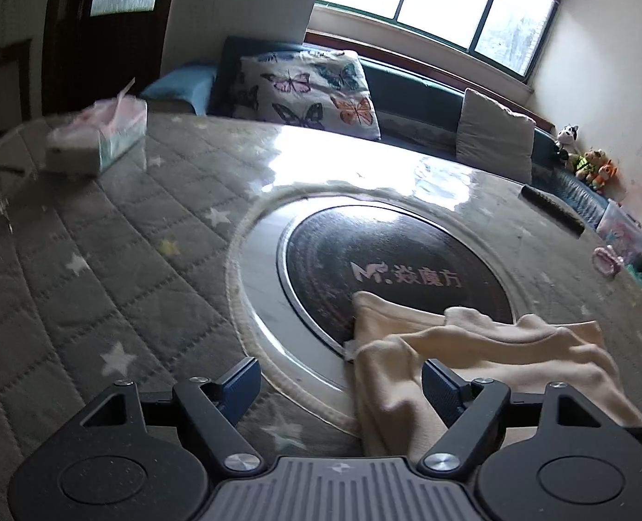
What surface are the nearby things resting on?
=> A table with a grey, star-patterned quilted cover
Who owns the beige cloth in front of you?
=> I can't tell who owns the cloth from what I can see.
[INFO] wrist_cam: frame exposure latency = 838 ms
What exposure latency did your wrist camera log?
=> The log gives an exposure latency of 838 ms.
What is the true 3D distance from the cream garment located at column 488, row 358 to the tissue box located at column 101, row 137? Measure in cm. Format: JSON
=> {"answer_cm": 41.1}
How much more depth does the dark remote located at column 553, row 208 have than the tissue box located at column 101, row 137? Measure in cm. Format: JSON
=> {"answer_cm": 29.9}
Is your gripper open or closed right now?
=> My gripper is open, with its two fingers spread apart.
